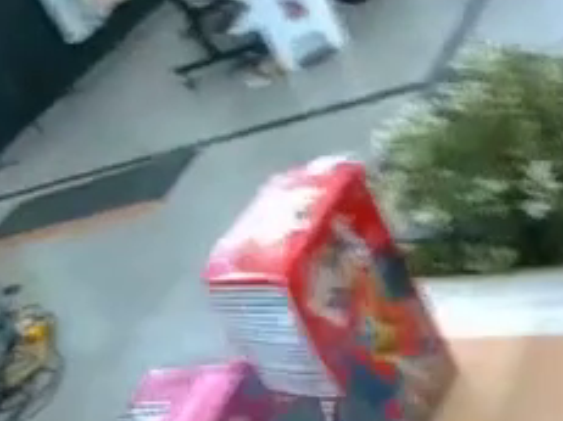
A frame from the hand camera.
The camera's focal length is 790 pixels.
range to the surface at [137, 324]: 258 centimeters.
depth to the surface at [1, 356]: 274 centimeters.
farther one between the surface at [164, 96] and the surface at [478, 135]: The surface at [164, 96].
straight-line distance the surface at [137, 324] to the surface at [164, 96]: 226 centimeters.
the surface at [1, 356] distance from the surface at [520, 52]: 264 centimeters.
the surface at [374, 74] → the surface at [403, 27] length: 39 centimeters.
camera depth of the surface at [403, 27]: 360 centimeters.
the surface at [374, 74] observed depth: 334 centimeters.
